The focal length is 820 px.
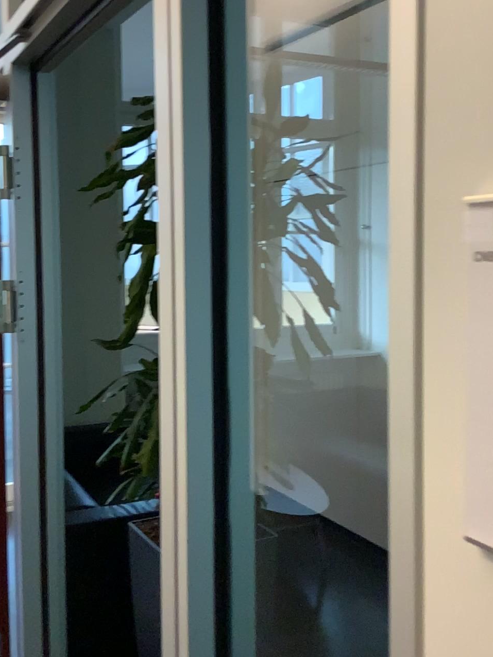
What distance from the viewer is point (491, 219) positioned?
47 centimetres

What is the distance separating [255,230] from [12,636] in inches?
55.4

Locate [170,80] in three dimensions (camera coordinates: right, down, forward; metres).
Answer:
(-0.09, -0.29, 0.96)

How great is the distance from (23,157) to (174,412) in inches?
43.0

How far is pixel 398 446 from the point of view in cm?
57

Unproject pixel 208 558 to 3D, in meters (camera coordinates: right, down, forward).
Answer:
(-0.04, 0.28, 1.00)

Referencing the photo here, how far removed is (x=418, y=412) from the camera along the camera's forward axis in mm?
551

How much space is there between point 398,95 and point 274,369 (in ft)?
6.73

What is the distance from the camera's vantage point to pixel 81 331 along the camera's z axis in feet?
16.2

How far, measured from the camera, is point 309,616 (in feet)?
12.4

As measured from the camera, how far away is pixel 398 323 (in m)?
0.55

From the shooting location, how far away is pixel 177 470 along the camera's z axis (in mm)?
984

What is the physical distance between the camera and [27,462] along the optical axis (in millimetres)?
1931

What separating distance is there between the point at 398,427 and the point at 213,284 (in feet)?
1.44

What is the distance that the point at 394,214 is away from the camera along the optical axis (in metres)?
0.55

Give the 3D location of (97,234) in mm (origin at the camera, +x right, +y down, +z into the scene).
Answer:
(-884, -559, 4893)
